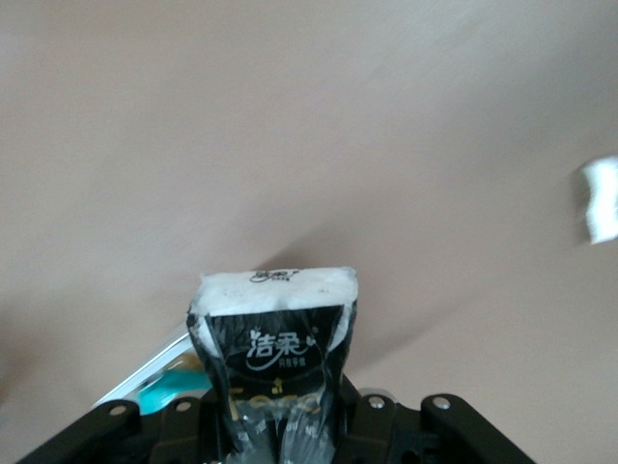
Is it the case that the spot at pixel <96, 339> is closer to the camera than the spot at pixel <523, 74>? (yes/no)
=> No
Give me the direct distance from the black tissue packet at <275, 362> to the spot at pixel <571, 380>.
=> Around 41.7 centimetres
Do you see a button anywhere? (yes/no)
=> No
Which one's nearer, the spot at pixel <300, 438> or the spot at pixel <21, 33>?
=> The spot at pixel <300, 438>
